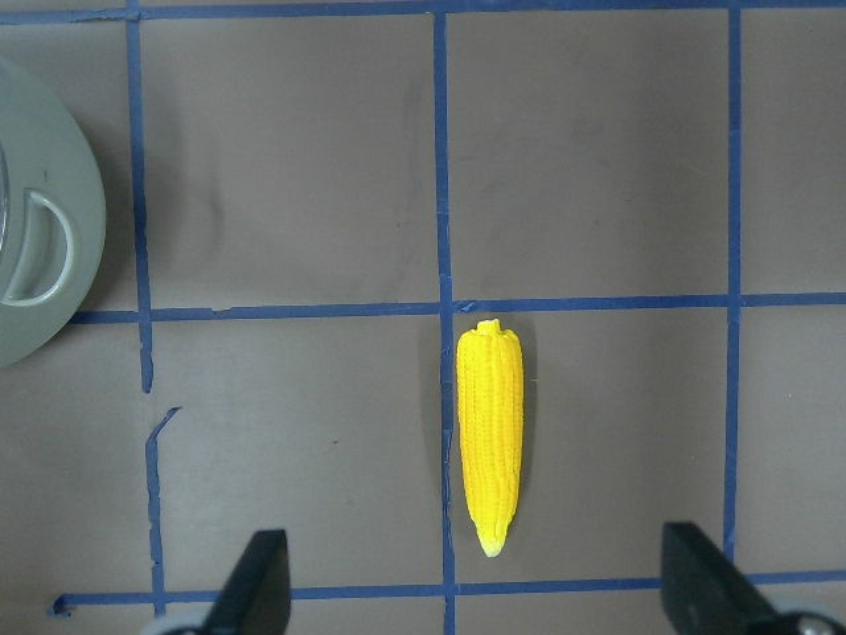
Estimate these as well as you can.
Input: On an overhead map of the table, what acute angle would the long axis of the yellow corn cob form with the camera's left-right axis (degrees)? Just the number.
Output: 89
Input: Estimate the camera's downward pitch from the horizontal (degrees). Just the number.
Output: 86
